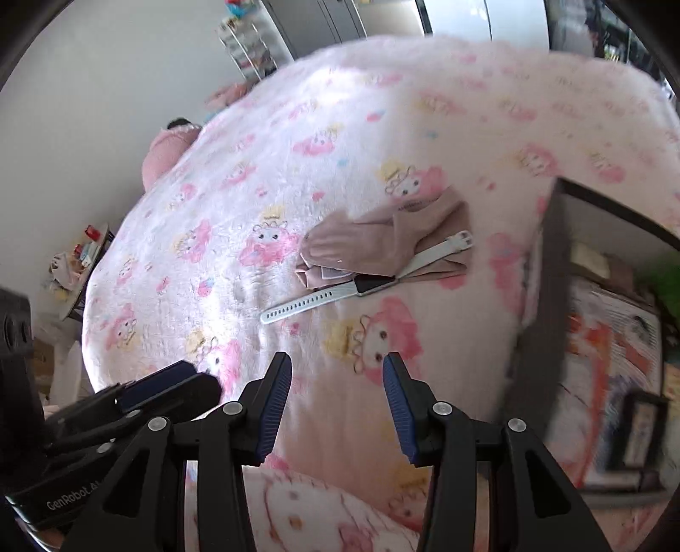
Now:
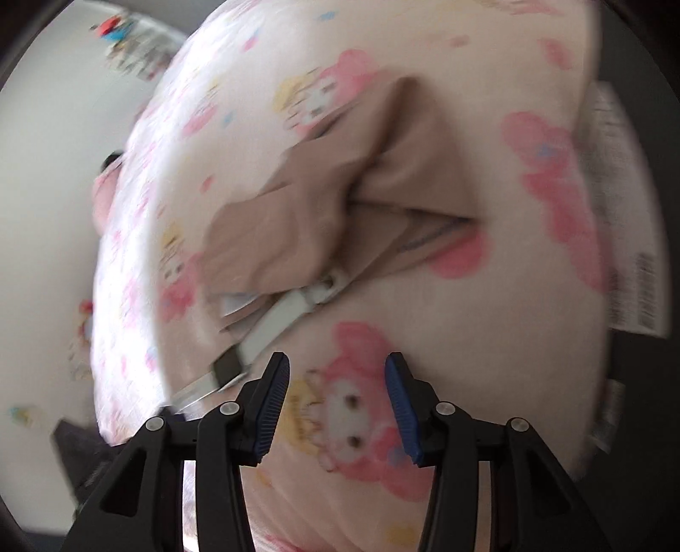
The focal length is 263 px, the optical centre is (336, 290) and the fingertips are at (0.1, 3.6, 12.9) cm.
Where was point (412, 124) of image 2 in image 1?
[454, 222]
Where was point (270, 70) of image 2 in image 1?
[383, 148]
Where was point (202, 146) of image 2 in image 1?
[315, 168]
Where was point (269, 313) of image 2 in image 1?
[347, 283]
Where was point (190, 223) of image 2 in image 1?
[294, 213]
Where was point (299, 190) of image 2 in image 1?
[396, 235]
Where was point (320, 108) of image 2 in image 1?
[407, 191]
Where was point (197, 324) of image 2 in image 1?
[280, 275]
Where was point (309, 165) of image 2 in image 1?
[404, 224]
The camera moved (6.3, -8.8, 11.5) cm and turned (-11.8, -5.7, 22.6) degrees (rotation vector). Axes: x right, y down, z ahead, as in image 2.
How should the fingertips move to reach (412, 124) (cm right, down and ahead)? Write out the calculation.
Same point in image 1: (454, 222)
Lens distortion: too large to triangulate
Depth by eye ≈ 11.2 cm
Right of the camera ≈ 3.9 cm
Down from the camera ≈ -8.6 cm
Offset = (right, down, depth) - fingertips = (3.9, -8.6, 11.2) - (0.1, 3.6, 12.9) = (3.8, -12.2, -1.7) cm
Between the fingers? no
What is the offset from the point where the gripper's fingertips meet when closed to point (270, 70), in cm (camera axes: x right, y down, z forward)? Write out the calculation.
Same point in image 1: (383, 148)
Lens distortion: too large to triangulate
Depth by eye ≈ 17.4 cm
Right of the camera ≈ -6.2 cm
Down from the camera ≈ -20.5 cm
Offset = (right, down, depth) - fingertips = (-6.2, -20.5, 17.4) - (0.1, 3.6, 12.9) = (-6.3, -24.1, 4.5) cm
Between the fingers? no
